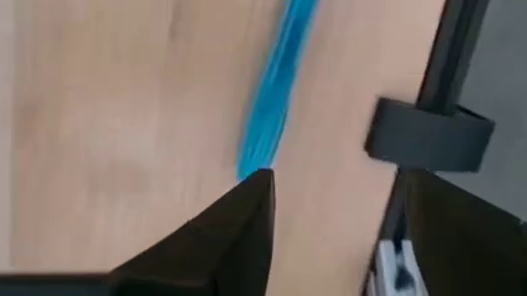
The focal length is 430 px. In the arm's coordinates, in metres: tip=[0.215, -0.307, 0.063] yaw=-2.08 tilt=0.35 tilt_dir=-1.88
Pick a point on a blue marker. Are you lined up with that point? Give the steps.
Blue marker: at (268, 112)
Going straight down, the gripper lands at: (275, 123)
Error right in the picture: about -0.002 m
Error up in the picture: about 0.004 m
Picture right, in the arm's axes = (cos(yaw), sin(yaw)) = (cos(-2.08), sin(-2.08)) = (-0.487, -0.873)
Picture up, in the arm's axes = (-sin(yaw), cos(yaw)) = (0.873, -0.487)
Move = error right * picture right + error up * picture up = -0.002 * (-0.487, -0.873) + 0.004 * (0.873, -0.487) = (0.004, 0.000) m
Target = tip + move = (0.215, -0.307) + (0.004, 0.000) = (0.219, -0.307) m
Distance to move = sqrt(0.004^2 + 0.000^2) = 0.004 m
Lined up (within 0.02 m)? 0.004 < 0.02, so yes
